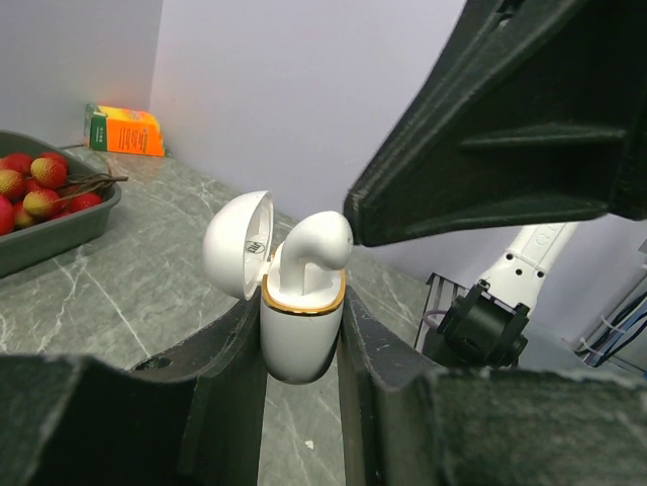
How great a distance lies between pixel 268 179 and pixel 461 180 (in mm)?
751

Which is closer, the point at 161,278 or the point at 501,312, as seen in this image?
the point at 501,312

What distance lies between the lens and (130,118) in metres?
0.776

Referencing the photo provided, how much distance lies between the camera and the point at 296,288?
99 mm

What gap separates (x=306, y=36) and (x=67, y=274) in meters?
0.547

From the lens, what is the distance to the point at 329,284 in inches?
4.16

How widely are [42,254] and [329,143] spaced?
1.631 ft

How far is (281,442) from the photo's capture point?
14.83 inches

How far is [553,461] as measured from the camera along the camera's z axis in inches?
1.18

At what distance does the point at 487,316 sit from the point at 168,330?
0.356m

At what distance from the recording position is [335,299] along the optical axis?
10.3 centimetres

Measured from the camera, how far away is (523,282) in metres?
0.425

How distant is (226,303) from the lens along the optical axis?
518mm

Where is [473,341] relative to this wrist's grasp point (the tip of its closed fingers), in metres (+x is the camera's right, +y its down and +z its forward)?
(0.174, 0.089, 0.289)

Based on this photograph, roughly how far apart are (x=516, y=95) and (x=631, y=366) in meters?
0.831

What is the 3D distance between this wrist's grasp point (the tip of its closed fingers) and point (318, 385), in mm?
335

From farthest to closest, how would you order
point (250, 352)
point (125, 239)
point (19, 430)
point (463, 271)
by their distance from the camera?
point (463, 271), point (125, 239), point (250, 352), point (19, 430)

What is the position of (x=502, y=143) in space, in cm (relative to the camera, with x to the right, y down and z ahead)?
(4.7, -2.6, 10.2)

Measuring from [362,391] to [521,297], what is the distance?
41.5 cm

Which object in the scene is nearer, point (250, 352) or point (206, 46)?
point (250, 352)

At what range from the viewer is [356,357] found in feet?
0.273

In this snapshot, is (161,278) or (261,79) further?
(261,79)

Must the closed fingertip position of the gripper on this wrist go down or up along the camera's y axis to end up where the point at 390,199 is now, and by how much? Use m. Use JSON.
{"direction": "up", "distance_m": 0.029}

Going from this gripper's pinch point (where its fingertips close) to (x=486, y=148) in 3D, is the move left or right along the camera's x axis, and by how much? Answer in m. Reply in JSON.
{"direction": "right", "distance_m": 0.048}

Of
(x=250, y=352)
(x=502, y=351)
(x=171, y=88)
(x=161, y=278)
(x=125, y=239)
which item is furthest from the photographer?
(x=171, y=88)

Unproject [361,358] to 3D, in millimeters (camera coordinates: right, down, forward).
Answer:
(8, 23, 81)

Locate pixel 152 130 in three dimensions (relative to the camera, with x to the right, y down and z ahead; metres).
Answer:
(-0.344, -0.233, 0.797)
